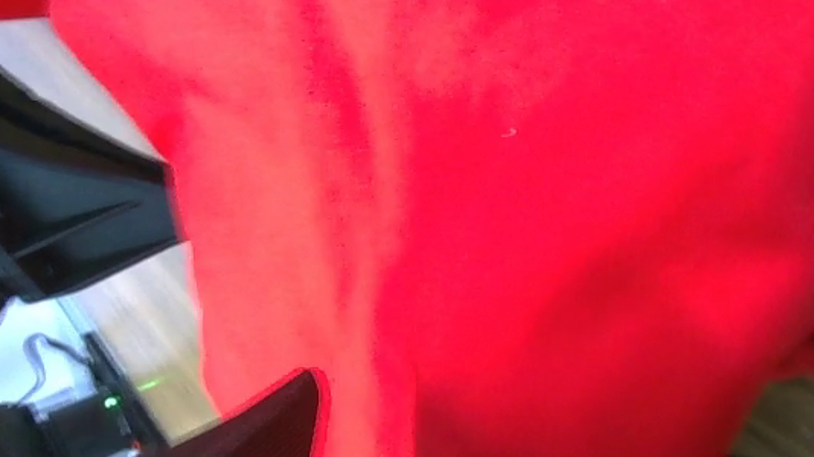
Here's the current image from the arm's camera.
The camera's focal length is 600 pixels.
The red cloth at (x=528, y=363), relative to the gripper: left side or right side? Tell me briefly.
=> Confirmed: right.
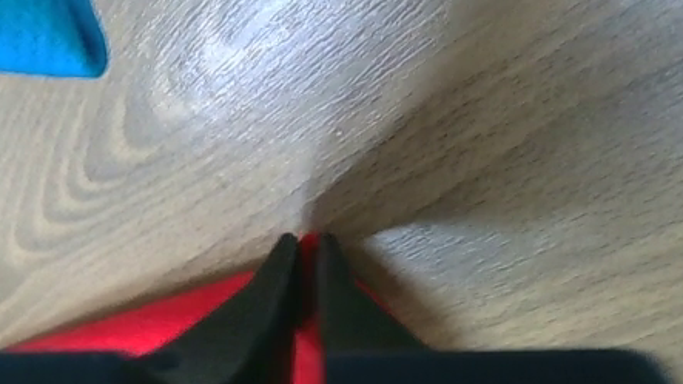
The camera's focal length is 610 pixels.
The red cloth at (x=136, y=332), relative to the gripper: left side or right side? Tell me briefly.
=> Confirmed: left.
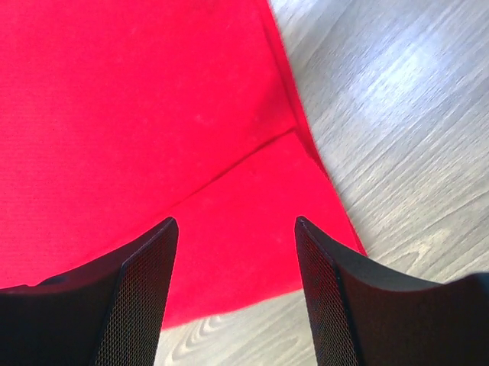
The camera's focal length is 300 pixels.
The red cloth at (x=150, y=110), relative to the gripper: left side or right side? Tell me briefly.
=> Confirmed: left.
